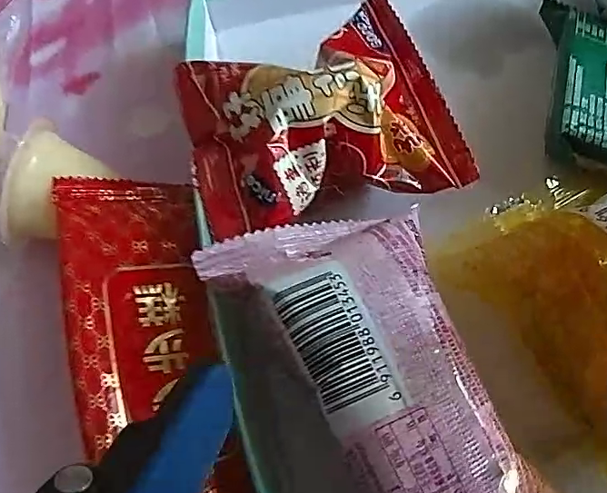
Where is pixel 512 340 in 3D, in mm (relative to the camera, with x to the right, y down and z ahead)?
(60, 28, 152)

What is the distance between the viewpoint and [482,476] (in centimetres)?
11.8

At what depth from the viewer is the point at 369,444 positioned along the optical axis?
120mm

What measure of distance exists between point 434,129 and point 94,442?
13.7 cm

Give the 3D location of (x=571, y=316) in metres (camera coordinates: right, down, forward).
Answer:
(0.070, 0.019, 0.134)

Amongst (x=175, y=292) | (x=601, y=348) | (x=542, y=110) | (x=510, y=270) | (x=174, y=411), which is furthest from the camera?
(x=542, y=110)

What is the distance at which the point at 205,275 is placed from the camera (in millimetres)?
149

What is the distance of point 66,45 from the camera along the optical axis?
23.5 cm

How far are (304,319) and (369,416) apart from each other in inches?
1.07

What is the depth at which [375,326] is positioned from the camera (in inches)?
5.08

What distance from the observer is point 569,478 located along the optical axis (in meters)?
0.135

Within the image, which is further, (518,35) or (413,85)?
(518,35)

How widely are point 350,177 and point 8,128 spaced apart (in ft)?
0.523

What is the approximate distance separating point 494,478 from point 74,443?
0.131 m

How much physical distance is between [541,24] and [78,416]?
23.0cm

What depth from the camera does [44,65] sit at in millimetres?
232

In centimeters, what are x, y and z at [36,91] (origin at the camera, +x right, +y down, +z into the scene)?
(-12.4, -6.7, 22.7)

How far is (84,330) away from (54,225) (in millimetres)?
42

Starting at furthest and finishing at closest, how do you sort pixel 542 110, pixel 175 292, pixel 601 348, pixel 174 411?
pixel 542 110, pixel 175 292, pixel 601 348, pixel 174 411

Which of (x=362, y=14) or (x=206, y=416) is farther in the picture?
(x=362, y=14)

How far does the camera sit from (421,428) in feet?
0.396

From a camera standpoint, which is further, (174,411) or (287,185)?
(287,185)

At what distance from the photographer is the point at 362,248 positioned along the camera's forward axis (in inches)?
5.61
